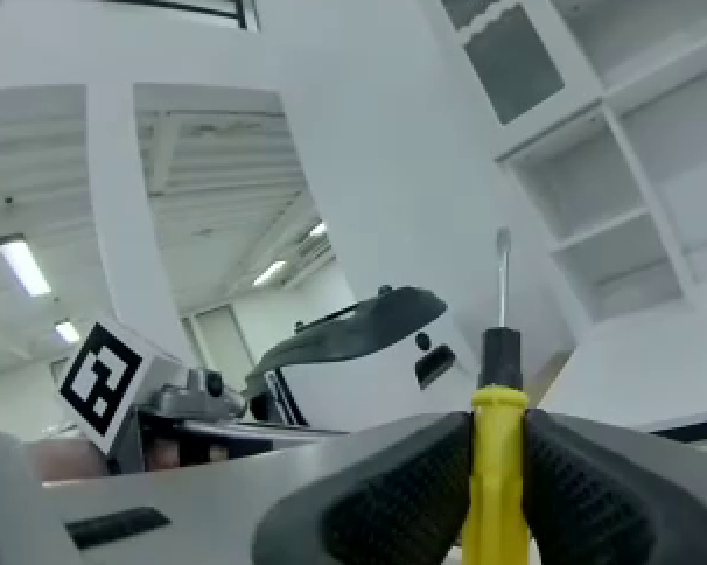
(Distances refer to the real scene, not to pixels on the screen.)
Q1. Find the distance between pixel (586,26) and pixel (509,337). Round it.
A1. 107 cm

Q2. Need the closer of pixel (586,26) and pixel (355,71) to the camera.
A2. pixel (586,26)

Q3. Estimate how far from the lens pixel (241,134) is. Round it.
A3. 254 cm

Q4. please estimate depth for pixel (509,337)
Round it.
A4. 11 cm

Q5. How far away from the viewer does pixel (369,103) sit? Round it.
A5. 143 cm

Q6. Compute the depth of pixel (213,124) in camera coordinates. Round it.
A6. 231 cm

